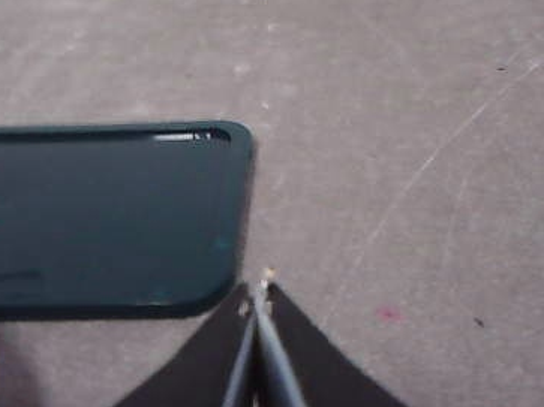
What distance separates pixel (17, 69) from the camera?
52.1 cm
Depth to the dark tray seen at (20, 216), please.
35.5 cm
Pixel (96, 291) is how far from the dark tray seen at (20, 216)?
7.8 cm
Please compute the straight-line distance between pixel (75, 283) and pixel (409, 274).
15.5 cm
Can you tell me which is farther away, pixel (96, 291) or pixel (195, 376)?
pixel (96, 291)
